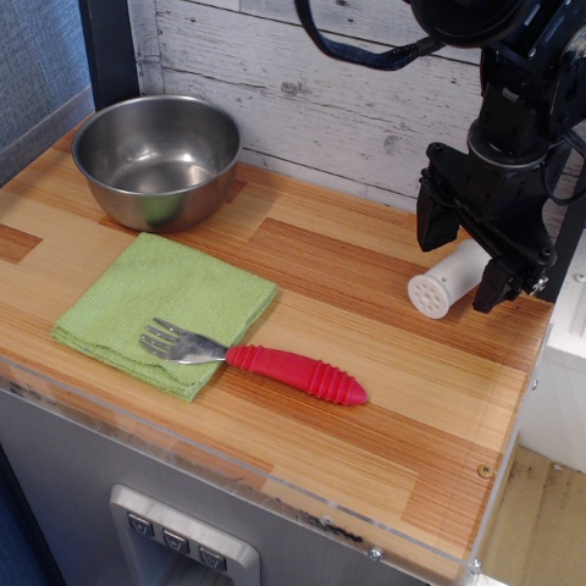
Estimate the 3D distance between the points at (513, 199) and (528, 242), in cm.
2.4
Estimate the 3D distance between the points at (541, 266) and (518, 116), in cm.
8.2
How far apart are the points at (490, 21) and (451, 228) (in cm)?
22.3
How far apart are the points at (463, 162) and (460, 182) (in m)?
0.016
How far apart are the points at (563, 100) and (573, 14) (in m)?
0.044
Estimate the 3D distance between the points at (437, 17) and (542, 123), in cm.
11.4
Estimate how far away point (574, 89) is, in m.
0.336
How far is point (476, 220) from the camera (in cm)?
42.3
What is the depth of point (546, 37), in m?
0.292
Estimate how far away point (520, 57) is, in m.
0.291
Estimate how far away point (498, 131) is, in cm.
36.0
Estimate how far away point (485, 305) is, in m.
0.431
